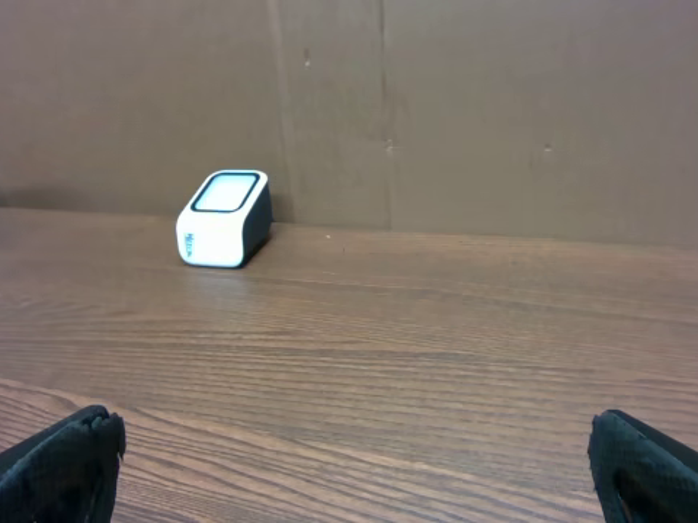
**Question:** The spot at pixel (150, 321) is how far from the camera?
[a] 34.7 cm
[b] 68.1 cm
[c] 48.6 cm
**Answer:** c

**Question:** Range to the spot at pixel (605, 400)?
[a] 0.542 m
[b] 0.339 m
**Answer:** b

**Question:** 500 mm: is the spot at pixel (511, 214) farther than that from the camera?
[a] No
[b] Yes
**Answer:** b

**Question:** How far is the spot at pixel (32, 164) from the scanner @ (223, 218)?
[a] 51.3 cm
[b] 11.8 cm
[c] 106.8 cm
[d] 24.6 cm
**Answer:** a

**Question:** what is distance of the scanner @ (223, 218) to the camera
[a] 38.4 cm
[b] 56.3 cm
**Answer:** b

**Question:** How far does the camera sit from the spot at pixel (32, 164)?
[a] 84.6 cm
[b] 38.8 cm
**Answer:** a

